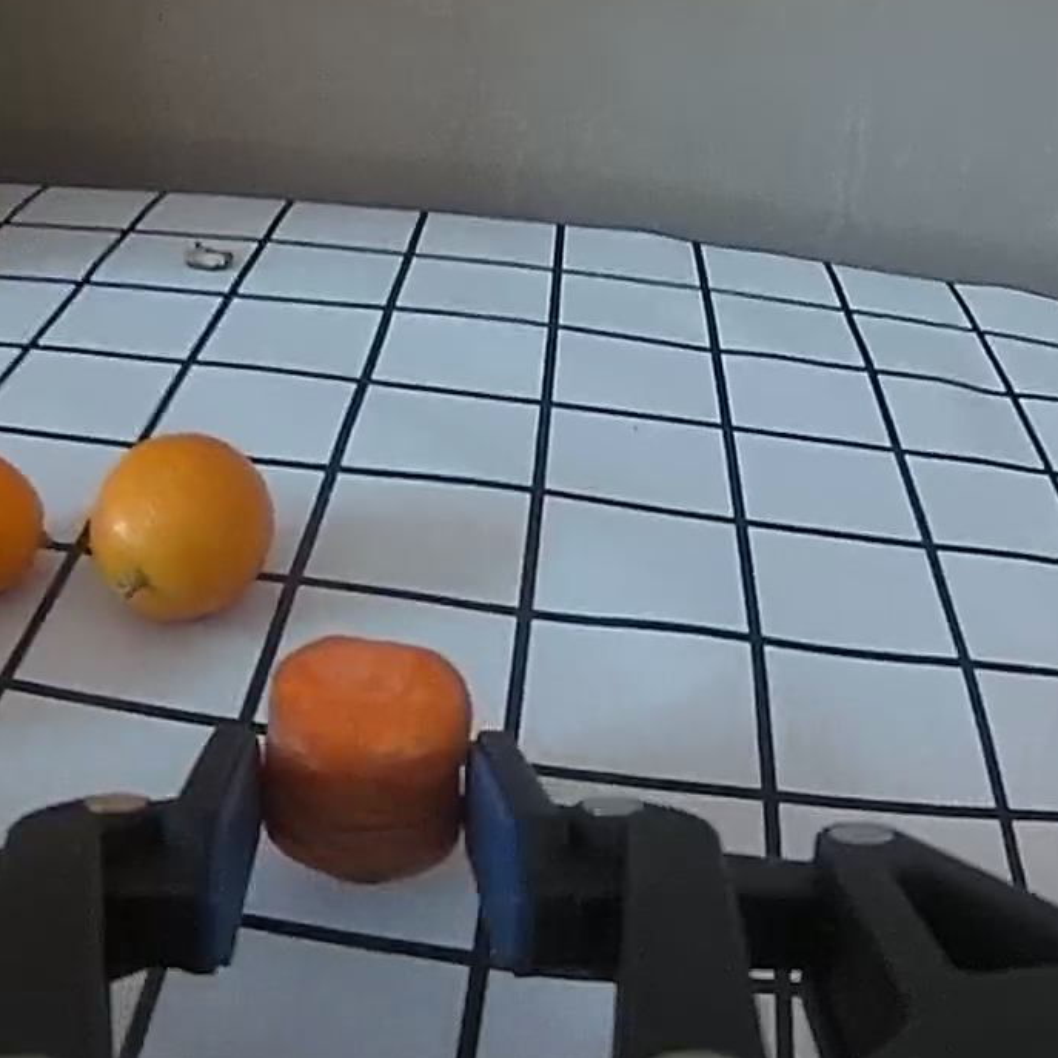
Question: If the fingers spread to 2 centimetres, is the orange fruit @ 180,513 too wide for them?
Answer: yep

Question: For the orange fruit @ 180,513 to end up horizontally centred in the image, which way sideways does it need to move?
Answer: right

